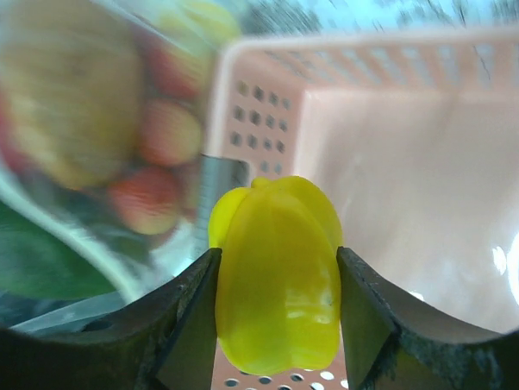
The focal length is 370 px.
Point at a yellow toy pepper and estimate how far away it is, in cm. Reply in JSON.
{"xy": [274, 229], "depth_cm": 12.3}
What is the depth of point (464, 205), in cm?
22.1
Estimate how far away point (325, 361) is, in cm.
13.0
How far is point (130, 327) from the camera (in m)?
0.072
